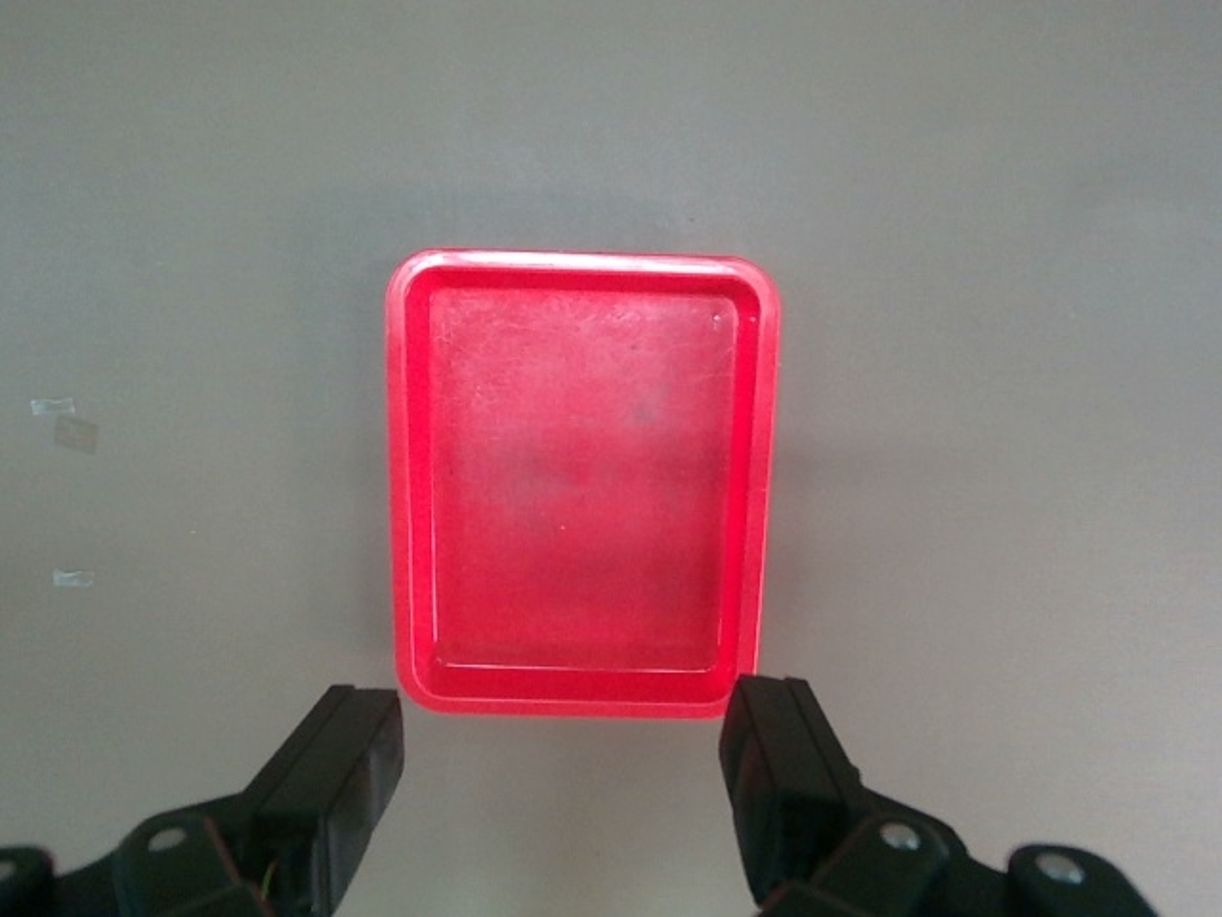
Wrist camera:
- The red plastic tray at pixel (583, 400): how wide?
- 264 mm
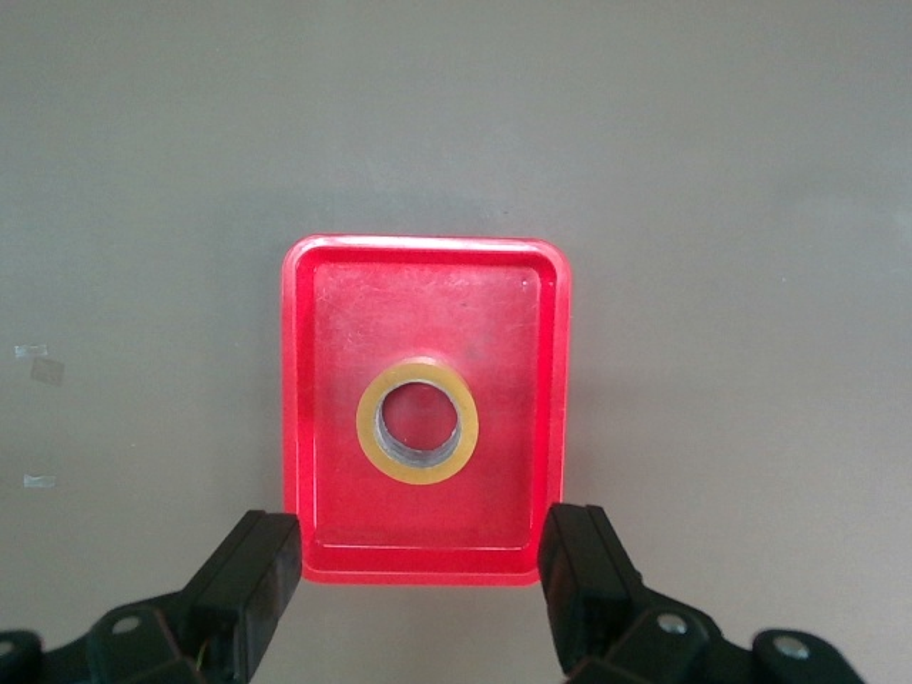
- The tape at pixel (416, 466): how wide?
- 108 mm
